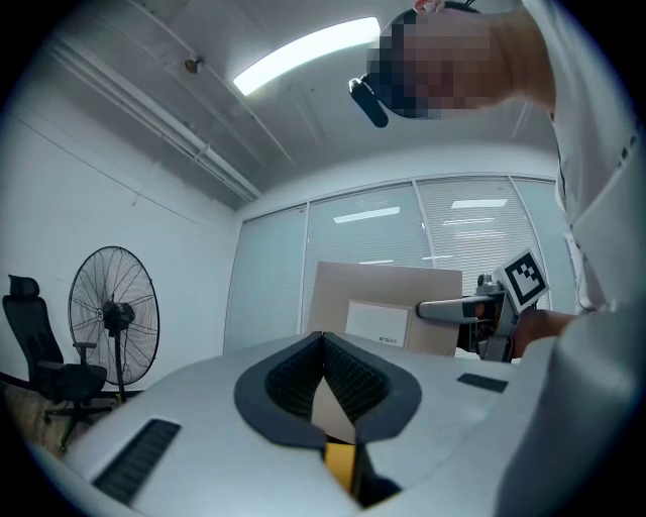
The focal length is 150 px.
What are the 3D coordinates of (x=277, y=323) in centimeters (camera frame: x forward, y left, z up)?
(139.8, 45.3, -65.8)

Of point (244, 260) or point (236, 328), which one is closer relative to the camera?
point (236, 328)

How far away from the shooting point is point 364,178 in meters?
1.546

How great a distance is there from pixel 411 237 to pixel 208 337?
2.530m

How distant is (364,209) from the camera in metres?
1.429

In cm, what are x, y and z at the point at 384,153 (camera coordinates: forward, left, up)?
(156.5, -73.9, 125.0)

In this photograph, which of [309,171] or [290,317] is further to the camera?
[309,171]

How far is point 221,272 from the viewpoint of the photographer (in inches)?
76.92

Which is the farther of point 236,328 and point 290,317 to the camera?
point 236,328

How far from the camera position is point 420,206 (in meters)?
1.210

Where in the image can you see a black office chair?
(45, 374)

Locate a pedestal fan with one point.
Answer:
[112, 317]

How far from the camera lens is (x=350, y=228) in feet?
4.663

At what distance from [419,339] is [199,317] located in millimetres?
2228

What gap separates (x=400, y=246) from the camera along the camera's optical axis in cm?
119.3

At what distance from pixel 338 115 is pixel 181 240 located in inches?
108.41

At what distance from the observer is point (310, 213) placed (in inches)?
65.72

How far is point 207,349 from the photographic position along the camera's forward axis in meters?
1.469

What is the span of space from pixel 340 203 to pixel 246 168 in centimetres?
205.2
